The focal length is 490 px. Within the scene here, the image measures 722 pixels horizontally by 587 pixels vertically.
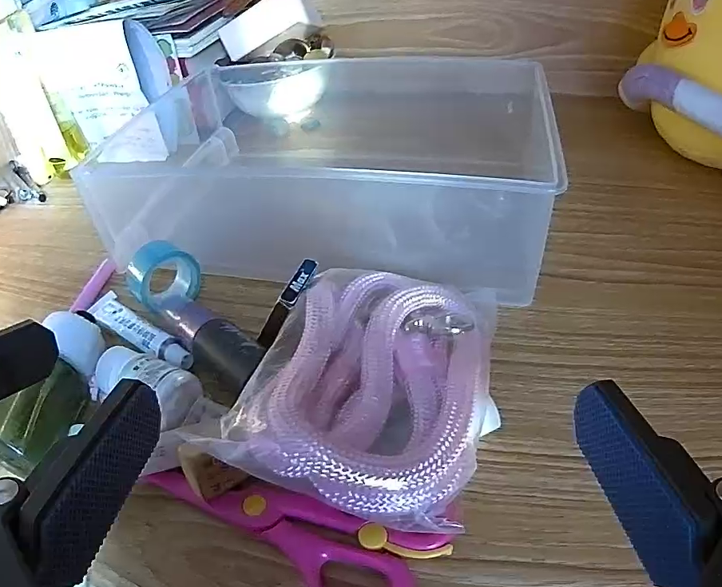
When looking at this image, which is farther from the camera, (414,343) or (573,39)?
(573,39)

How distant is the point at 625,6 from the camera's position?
33.6 cm

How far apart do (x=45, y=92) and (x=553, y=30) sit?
0.460 m

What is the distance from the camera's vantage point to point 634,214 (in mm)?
277

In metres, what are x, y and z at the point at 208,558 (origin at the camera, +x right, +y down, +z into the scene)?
(-0.057, 0.102, 0.162)

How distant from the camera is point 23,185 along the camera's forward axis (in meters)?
0.397

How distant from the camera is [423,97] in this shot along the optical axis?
1.056ft

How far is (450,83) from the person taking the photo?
309mm

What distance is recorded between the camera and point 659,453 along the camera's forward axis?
74 mm

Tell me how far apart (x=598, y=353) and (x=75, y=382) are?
9.60 inches

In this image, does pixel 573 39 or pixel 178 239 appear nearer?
pixel 178 239

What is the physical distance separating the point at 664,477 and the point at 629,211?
0.258 meters

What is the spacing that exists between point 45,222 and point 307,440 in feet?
1.145

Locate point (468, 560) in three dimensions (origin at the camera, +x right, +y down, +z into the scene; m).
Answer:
(0.037, 0.095, 0.153)

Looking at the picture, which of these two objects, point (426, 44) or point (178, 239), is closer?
point (178, 239)

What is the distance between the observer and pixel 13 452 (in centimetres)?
16.1

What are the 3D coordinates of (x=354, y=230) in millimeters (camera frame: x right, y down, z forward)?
(-3, -29, 228)

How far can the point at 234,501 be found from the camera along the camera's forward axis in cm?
16.9

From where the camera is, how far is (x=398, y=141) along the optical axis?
1.150 feet

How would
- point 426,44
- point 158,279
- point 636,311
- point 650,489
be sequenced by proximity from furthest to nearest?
point 426,44 → point 158,279 → point 636,311 → point 650,489

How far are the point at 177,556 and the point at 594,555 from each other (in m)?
0.154

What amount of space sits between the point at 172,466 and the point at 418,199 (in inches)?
5.89

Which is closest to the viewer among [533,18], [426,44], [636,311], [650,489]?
[650,489]
